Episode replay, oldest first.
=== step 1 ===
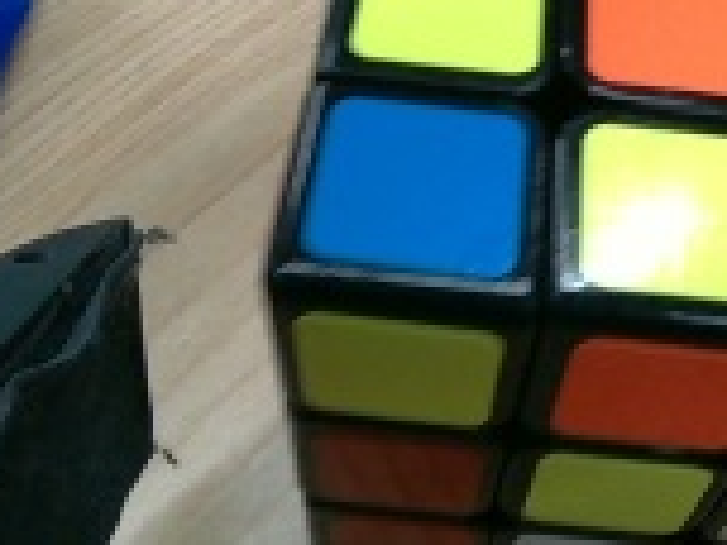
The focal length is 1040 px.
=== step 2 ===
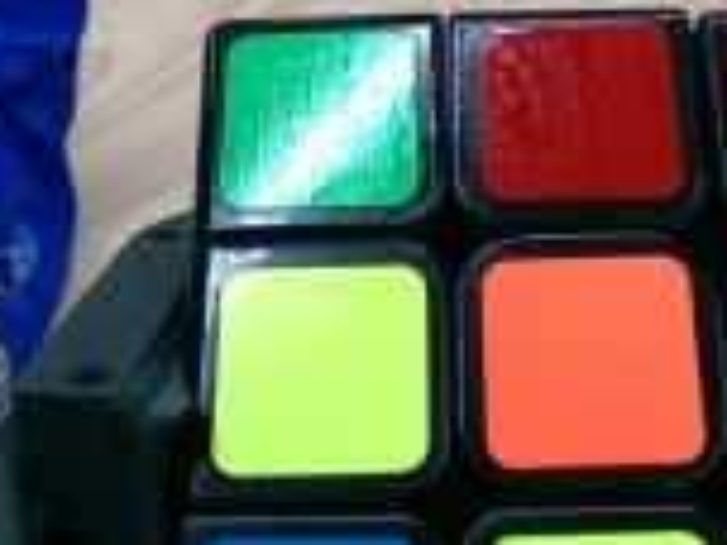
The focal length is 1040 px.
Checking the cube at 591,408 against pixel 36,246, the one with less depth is the cube at 591,408.
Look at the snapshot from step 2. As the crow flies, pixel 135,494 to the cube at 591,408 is 3 centimetres.
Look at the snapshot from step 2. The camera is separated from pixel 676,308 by 8 centimetres.
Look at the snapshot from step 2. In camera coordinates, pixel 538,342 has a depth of 8 centimetres.
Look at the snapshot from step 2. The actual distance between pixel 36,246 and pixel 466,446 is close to 17 centimetres.
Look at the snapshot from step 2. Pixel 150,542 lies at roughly 8 centimetres from the camera.
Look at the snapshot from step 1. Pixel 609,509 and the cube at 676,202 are 3 centimetres apart.
